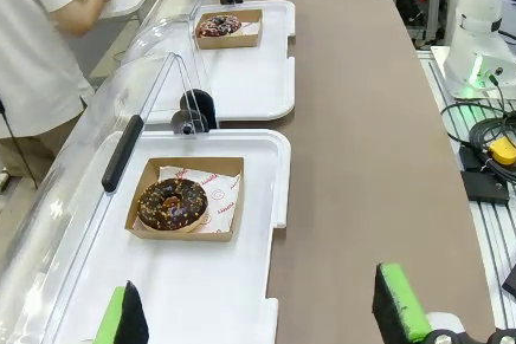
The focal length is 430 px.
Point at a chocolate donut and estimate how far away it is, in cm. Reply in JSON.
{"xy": [174, 203], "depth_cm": 55.4}
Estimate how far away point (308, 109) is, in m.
0.704
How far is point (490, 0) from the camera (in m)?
0.768
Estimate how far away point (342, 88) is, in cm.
73.3
